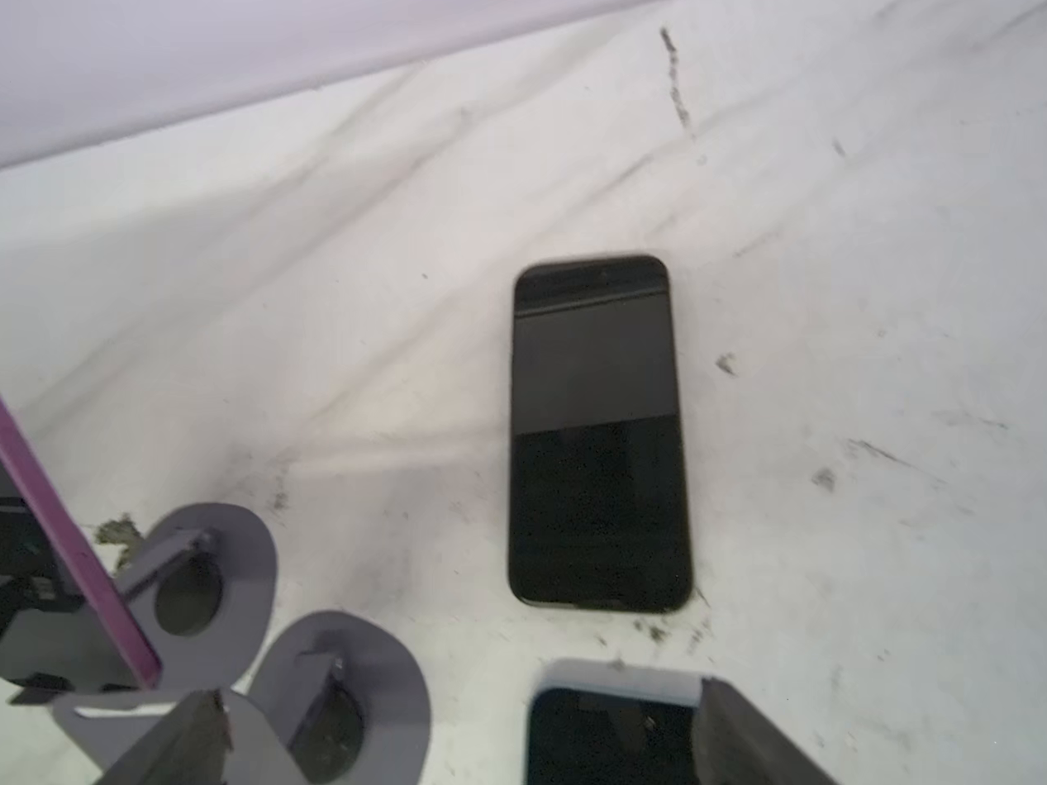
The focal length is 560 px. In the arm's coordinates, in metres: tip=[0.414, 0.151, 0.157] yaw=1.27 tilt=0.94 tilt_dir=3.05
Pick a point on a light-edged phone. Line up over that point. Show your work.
Light-edged phone: pixel (603, 782)
Where the gripper would land: (541, 689)
Error right in the picture ≈ 0.020 m
Error up in the picture ≈ -0.028 m
Picture right, in the arm's axes = (cos(yaw), sin(yaw)) = (cos(1.27), sin(1.27)) = (0.296, 0.955)
Picture up, in the arm's axes = (-sin(yaw), cos(yaw)) = (-0.955, 0.296)
Move = error right * picture right + error up * picture up = 0.020 * (0.296, 0.955) + (-0.028) * (-0.955, 0.296) = (0.033, 0.011) m
Target = tip + move = (0.414, 0.151) + (0.033, 0.011) = (0.447, 0.162) m
Length of the move = sqrt(0.033^2 + 0.011^2) = 0.035 m
Lined up before moving (within 0.02 m)? 0.035 >= 0.02, so no
